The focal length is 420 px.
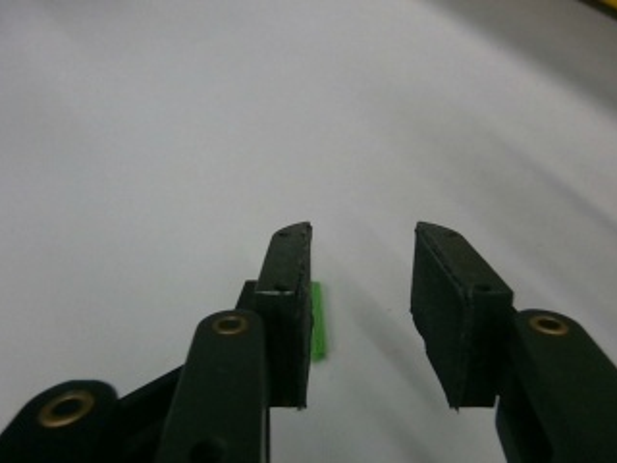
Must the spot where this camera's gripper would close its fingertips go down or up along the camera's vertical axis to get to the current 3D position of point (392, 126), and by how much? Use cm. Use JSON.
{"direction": "up", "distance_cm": 5.1}

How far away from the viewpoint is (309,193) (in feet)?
0.531

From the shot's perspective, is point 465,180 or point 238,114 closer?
point 465,180

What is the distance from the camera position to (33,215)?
0.543 ft

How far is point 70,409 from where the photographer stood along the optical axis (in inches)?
2.27

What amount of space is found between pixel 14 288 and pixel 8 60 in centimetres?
12.6

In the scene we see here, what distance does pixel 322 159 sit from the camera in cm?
16.9

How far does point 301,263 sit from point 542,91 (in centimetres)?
15.5

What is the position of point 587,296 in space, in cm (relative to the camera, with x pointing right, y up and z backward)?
(9.3, -2.2, -13.5)

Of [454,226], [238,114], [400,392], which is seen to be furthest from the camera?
[238,114]

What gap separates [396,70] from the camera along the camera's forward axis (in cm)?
19.0

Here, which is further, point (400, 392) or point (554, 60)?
point (554, 60)

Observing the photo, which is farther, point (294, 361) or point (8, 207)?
point (8, 207)

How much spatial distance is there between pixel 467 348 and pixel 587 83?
0.546ft

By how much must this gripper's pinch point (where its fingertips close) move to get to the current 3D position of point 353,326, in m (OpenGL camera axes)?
(0.001, -0.025, -0.024)

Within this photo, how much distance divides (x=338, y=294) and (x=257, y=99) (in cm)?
9.7

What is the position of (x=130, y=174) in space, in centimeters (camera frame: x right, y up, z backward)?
(-7.2, 2.3, -17.2)

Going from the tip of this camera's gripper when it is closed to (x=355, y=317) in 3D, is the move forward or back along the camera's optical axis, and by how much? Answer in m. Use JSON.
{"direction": "forward", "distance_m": 0.026}

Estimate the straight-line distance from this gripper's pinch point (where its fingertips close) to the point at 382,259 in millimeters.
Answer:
37

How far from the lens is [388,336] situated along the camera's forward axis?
0.134 metres

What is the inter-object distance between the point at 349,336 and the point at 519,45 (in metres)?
0.161

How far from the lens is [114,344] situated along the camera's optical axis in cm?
14.0

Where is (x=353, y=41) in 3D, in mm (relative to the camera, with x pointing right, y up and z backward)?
(22, 92, -201)

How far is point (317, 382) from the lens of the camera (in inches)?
5.07

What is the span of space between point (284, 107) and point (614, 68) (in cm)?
15.0

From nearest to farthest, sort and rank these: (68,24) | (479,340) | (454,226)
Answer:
(479,340), (454,226), (68,24)

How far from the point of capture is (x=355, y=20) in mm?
209
